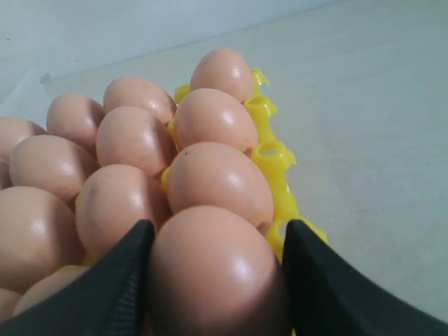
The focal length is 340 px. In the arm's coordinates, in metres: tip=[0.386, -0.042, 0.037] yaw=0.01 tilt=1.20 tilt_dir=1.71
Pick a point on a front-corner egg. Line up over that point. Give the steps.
Front-corner egg: at (218, 274)
Spot straight below the gripper: (221, 244)
Error right in the picture ~ 0.006 m
Error up in the picture ~ -0.023 m
Picture right, in the arm's axes = (cos(yaw), sin(yaw)) = (cos(0.01), sin(0.01)) = (1.000, 0.010)
Picture up, in the arm's axes = (-sin(yaw), cos(yaw)) = (-0.010, 1.000)
Move = error right * picture right + error up * picture up = 0.006 * (1.000, 0.010) + (-0.023) * (-0.010, 1.000) = (0.006, -0.023) m
New position = tip + move = (0.386, -0.042) + (0.006, -0.023) = (0.392, -0.065) m
Length of the move = sqrt(0.006**2 + (-0.023)**2) = 0.024 m
Already lined up (within 0.02 m)? 0.024 >= 0.02, so no
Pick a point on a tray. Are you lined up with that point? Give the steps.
Tray: at (269, 150)
Spot straight below the gripper: (221, 244)
Error right in the picture ~ 0.021 m
Error up in the picture ~ 0.051 m
Picture right, in the arm's axes = (cos(yaw), sin(yaw)) = (cos(0.01), sin(0.01)) = (1.000, 0.010)
Picture up, in the arm's axes = (-sin(yaw), cos(yaw)) = (-0.010, 1.000)
Move = error right * picture right + error up * picture up = 0.021 * (1.000, 0.010) + 0.051 * (-0.010, 1.000) = (0.020, 0.051) m
New position = tip + move = (0.386, -0.042) + (0.020, 0.051) = (0.406, 0.009) m
Length of the move = sqrt(0.020**2 + 0.051**2) = 0.055 m
Lined up (within 0.02 m)? 0.055 >= 0.02, so no
